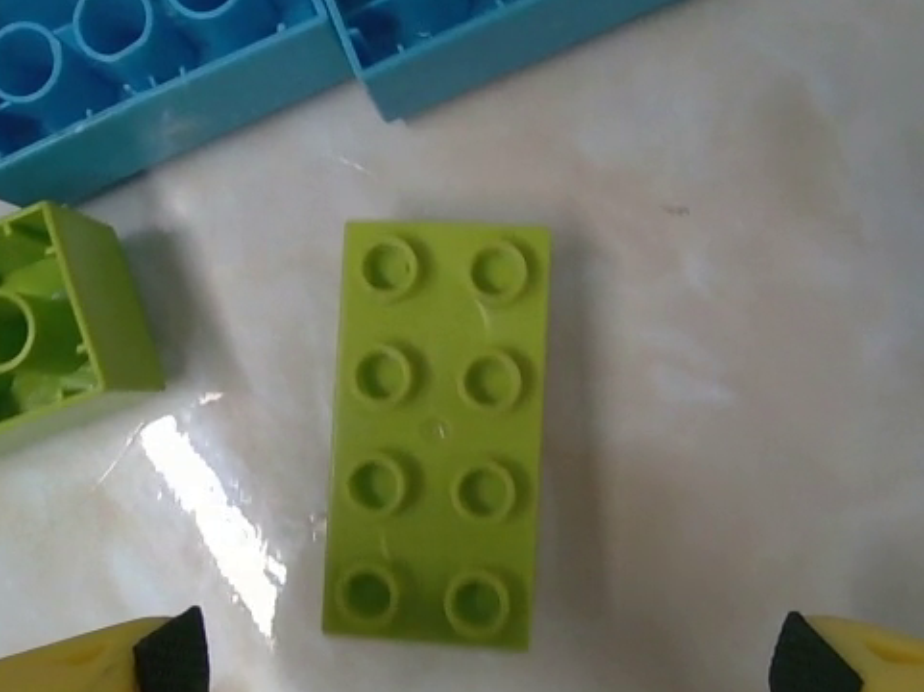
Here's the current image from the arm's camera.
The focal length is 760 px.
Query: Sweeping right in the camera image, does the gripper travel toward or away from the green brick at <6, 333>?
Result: away from
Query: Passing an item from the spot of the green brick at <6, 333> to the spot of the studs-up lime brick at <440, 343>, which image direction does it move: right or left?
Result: right
